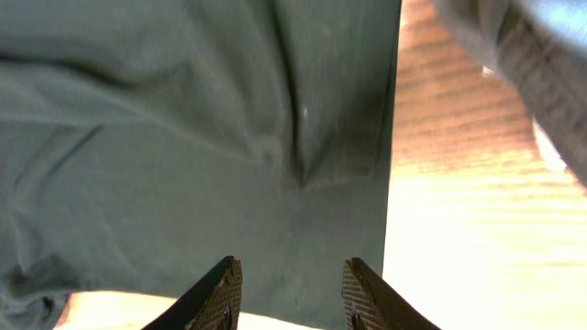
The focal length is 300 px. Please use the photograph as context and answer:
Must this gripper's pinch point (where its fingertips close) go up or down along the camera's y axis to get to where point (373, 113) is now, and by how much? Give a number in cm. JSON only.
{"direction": "up", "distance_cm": 6.7}

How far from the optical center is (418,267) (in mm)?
228

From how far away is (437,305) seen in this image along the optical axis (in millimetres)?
238

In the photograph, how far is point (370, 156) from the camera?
201mm

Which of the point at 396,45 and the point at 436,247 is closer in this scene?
the point at 396,45

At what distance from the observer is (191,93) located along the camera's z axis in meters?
0.215

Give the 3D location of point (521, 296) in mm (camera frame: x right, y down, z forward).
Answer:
(170, 98, 217)

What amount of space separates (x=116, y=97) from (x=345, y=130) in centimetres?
17.8

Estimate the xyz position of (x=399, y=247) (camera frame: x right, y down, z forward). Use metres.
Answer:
(0.082, 0.064, 0.225)

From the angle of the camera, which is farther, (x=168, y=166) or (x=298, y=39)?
(x=168, y=166)

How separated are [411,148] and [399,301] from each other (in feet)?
0.476

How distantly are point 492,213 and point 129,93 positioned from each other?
0.274 m

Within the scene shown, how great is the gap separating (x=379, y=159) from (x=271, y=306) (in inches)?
7.07

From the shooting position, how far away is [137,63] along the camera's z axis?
0.215 metres

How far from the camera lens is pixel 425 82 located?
175mm

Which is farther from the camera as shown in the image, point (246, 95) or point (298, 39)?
point (246, 95)

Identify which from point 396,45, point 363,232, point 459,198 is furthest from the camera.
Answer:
point 363,232

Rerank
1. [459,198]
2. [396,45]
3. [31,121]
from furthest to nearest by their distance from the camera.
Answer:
[31,121], [459,198], [396,45]

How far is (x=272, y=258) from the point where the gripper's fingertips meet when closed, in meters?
0.172

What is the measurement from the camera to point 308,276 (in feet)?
0.847

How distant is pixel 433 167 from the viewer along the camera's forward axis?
194 mm

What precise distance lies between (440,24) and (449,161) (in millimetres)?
83

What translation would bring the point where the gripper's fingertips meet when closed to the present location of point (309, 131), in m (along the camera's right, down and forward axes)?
(0.013, -0.057, 0.110)

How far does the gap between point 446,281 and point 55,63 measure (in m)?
0.349

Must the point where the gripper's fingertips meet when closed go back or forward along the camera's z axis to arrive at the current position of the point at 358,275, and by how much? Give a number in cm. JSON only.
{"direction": "back", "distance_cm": 1.8}

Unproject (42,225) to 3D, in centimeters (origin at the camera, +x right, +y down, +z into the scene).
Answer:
(-27.1, 6.8, 32.1)

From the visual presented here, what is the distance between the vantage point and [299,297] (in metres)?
0.270
